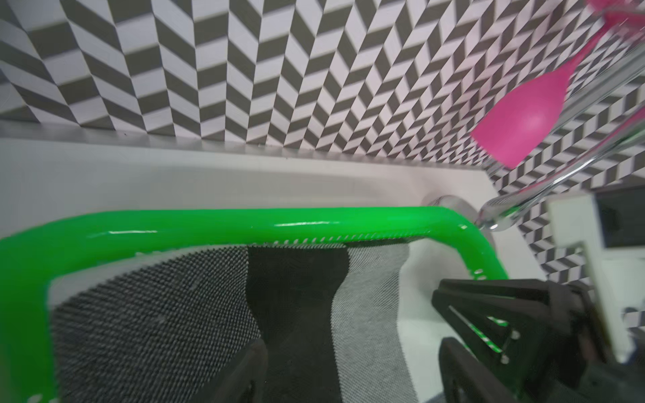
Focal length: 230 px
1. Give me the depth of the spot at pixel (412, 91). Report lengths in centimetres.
The spot at pixel (412, 91) sits about 32.5 cm away.
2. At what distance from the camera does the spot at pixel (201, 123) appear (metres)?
About 0.264 m from the camera.
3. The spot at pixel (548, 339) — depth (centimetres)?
Roughly 14.1 cm from the viewpoint.
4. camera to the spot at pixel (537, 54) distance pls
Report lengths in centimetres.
Estimated at 33.6 cm.
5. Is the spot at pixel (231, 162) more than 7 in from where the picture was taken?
yes
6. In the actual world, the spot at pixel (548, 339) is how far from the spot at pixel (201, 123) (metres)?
They're about 0.355 m apart.
